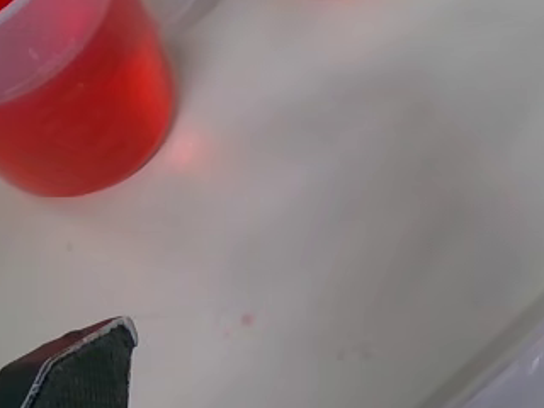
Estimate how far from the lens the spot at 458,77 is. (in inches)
Its depth is about 10.4 inches.
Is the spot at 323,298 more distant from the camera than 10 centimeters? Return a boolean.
True
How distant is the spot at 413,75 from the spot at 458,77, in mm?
approx 17 millimeters
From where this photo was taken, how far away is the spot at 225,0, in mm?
Approximately 279 millimeters.
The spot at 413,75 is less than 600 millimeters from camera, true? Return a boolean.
True
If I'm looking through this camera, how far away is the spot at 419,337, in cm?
Depth: 23.0 centimeters.
